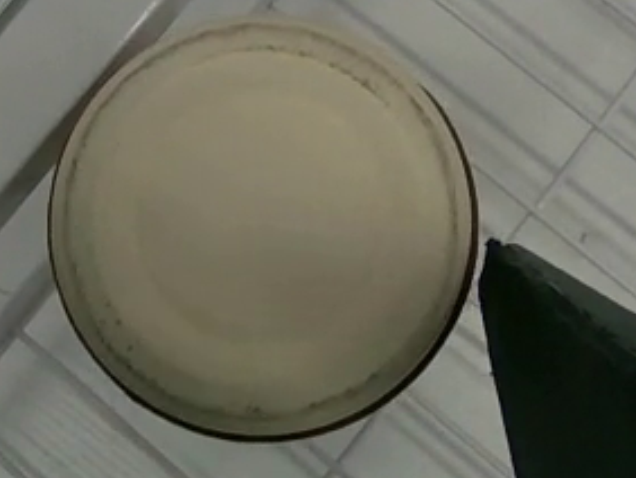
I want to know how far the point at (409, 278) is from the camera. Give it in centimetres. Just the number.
13.2

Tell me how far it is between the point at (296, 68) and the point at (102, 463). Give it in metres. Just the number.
0.167

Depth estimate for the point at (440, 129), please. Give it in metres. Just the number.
0.133

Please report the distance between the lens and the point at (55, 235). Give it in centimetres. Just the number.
13.4

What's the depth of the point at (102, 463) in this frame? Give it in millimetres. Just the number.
259

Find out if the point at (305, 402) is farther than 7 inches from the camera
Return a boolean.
False

